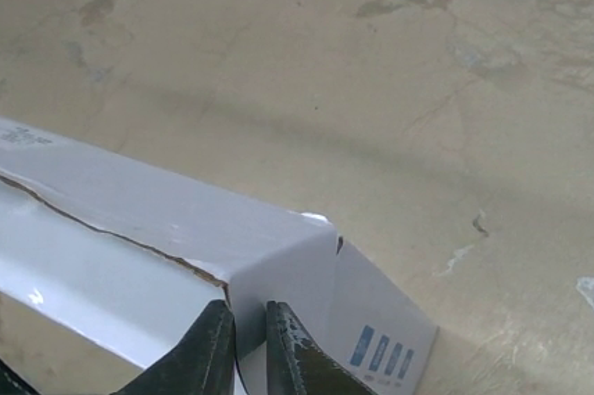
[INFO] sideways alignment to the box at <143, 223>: left by 32 mm
